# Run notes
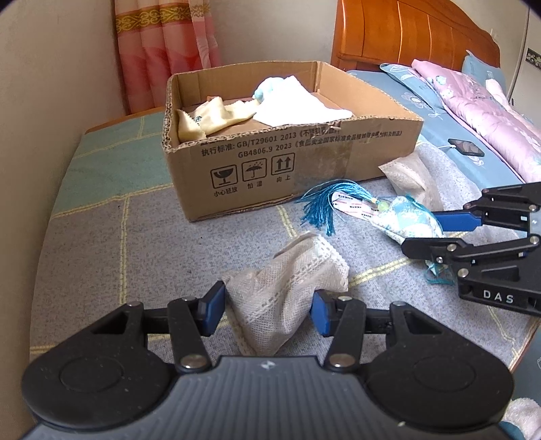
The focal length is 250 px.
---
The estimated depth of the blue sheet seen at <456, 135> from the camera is 64 centimetres.
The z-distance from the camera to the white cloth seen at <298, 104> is 30 centimetres.
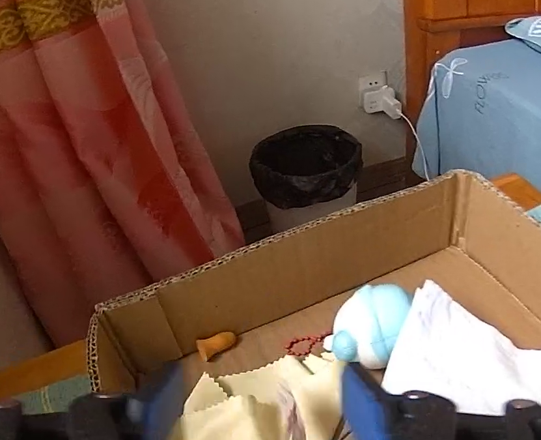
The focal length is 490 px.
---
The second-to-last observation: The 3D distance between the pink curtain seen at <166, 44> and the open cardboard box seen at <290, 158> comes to 68 centimetres.
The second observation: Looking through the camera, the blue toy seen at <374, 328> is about 24 centimetres away.
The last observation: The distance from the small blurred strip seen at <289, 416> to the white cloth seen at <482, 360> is 11 centimetres.
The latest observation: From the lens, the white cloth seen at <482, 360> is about 23 centimetres away.
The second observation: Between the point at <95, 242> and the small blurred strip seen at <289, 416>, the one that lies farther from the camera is the point at <95, 242>.
